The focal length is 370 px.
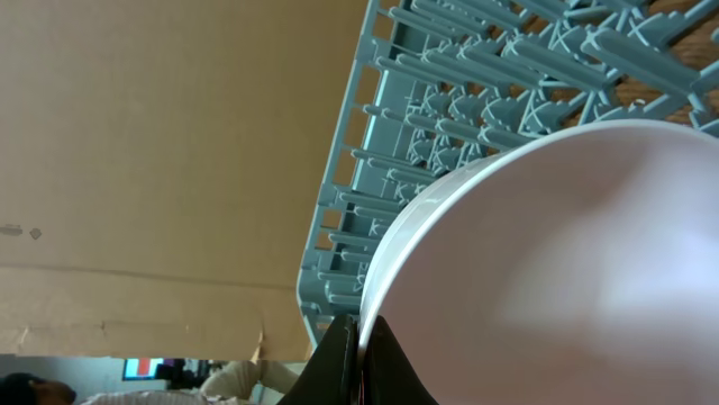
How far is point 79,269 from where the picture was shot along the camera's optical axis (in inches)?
19.78

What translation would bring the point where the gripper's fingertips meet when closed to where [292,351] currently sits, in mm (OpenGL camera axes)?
(-123, -236, -567)

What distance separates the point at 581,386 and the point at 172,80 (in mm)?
525

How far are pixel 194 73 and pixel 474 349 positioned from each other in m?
0.489

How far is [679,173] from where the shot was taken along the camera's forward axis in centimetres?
9.8

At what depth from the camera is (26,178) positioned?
1.483ft

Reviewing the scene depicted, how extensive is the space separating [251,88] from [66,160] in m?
0.250

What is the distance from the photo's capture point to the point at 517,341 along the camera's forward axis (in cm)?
13.7

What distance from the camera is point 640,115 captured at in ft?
0.715

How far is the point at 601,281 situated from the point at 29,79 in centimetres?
58.7

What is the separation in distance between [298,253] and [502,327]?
0.498 meters

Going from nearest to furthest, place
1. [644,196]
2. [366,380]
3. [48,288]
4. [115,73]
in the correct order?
[366,380]
[644,196]
[115,73]
[48,288]

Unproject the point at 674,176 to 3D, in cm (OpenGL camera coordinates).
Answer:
(8.6, 0.7, -9.9)

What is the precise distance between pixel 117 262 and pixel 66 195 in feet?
0.365

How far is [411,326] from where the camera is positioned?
4.68 inches

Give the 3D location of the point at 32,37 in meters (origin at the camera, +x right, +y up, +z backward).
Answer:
(-0.378, 0.190, -0.417)

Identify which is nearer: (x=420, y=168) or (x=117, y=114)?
(x=420, y=168)

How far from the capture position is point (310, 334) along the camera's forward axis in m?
0.418

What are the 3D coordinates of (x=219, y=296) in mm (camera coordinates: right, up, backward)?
(-227, -149, -584)

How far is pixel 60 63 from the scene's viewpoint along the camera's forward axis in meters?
0.430

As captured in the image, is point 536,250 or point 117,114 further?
point 117,114

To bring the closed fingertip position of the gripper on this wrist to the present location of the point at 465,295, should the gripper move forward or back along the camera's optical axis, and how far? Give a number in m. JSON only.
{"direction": "forward", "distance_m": 0.034}

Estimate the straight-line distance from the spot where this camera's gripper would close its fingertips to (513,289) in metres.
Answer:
0.070

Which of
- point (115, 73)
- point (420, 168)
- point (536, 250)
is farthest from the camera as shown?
point (115, 73)

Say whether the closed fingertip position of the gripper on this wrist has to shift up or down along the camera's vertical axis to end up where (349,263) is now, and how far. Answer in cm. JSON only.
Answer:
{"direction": "down", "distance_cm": 5.2}

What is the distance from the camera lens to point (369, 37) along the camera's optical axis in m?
0.440

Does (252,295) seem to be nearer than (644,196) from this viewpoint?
No
